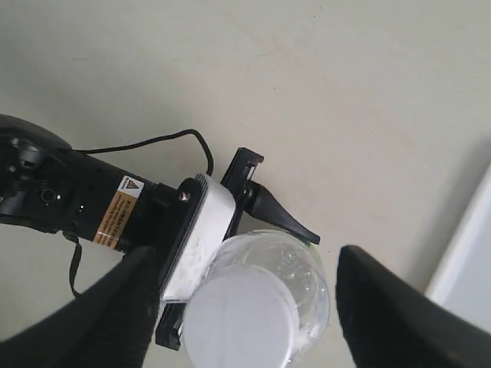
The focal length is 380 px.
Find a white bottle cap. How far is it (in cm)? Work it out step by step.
Position in the image: (241, 317)
Endpoints: (185, 316), (298, 316)
Apparent size = 298 - 185 = 113 px
Real size ≈ 3.9 cm
Distance from the camera = focal length · real size / apparent size = 380 · 3.9 / 113 = 13.1 cm
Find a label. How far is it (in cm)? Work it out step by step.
Position in the image: (118, 212)
Endpoints: (103, 244), (134, 178)
Apparent size = √((134 - 103)² + (244 - 178)²) = 73 px
Real size ≈ 5.2 cm
Distance from the camera = focal length · real size / apparent size = 380 · 5.2 / 73 = 27.1 cm
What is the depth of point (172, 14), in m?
0.430
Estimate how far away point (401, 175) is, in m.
0.354
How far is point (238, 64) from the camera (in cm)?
40.4
